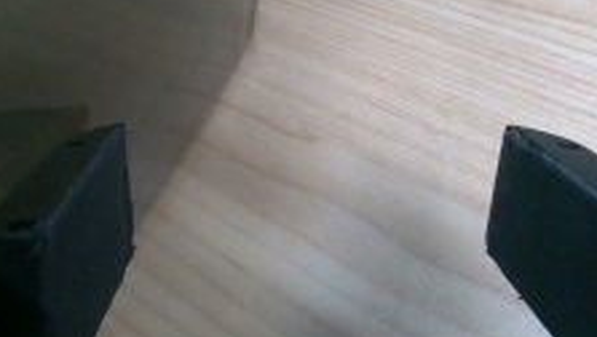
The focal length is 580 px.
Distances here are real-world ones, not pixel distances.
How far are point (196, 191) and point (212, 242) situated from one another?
0.016m

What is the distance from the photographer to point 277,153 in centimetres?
16.2

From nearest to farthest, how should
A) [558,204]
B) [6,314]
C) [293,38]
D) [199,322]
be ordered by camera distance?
[6,314] → [558,204] → [199,322] → [293,38]

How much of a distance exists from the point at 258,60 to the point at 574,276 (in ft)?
0.390

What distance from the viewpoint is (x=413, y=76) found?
0.179 metres

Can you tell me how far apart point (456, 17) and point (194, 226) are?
0.111m

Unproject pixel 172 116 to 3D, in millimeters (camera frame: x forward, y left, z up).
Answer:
(155, 34, 14)

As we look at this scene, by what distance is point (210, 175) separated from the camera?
0.515ft

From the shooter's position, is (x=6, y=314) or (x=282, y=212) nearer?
(x=6, y=314)

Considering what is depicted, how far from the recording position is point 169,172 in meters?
0.157

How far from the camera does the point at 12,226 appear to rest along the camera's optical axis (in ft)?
0.223

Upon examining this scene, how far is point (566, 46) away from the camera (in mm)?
189

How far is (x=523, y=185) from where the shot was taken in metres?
0.097

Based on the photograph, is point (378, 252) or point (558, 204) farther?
point (378, 252)

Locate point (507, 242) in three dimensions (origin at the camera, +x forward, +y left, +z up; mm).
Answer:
(103, -35, -12)

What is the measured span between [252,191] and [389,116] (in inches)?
1.82

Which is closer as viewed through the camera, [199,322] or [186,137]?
[199,322]

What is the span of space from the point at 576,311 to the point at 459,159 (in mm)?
83

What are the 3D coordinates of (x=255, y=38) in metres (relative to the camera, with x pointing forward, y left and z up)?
(0.185, 0.014, 0.042)

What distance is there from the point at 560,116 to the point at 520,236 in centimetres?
8.9

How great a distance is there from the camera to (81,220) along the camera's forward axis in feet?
0.253

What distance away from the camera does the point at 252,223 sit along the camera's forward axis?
0.494 ft

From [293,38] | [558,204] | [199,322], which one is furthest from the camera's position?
[293,38]
